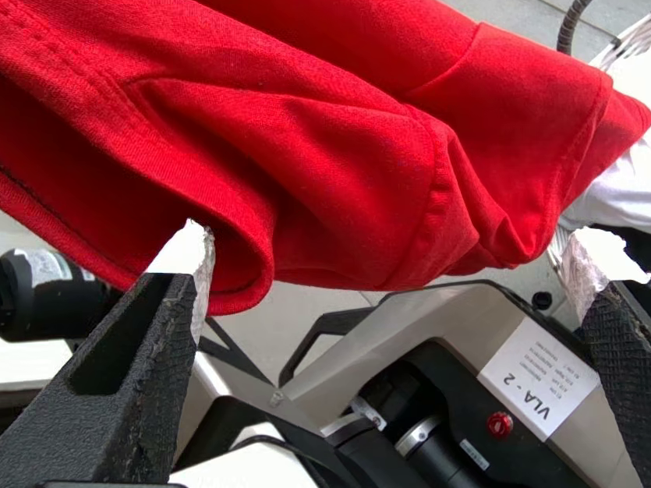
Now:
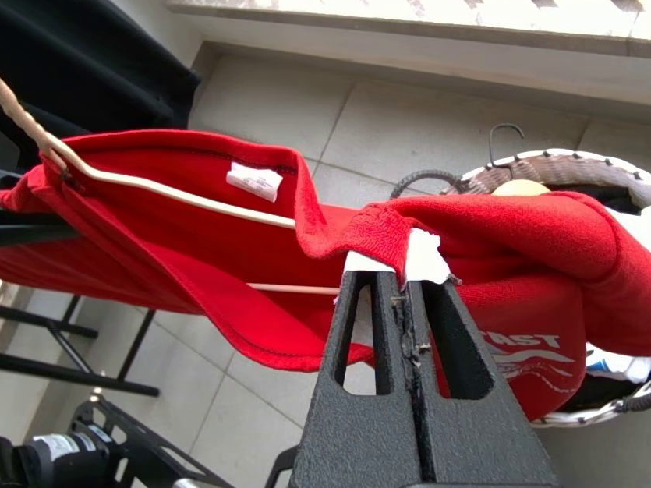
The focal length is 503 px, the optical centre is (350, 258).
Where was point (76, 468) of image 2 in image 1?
[65, 300]
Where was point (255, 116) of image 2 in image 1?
out of view
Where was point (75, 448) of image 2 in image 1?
[67, 275]
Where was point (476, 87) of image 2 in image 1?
out of view
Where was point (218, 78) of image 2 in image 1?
out of view
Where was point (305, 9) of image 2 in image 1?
out of view
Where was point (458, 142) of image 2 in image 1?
out of view
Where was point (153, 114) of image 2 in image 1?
out of view
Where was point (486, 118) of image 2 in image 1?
out of view
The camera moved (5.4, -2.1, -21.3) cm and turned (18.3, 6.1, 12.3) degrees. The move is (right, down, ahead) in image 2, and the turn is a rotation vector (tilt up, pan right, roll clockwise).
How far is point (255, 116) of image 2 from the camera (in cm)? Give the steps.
Same point in image 1: out of view, so can't triangulate
Depth by eye: about 151.5 cm
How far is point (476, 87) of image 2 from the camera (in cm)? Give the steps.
Same point in image 1: out of view, so can't triangulate
Depth by eye: about 110.3 cm
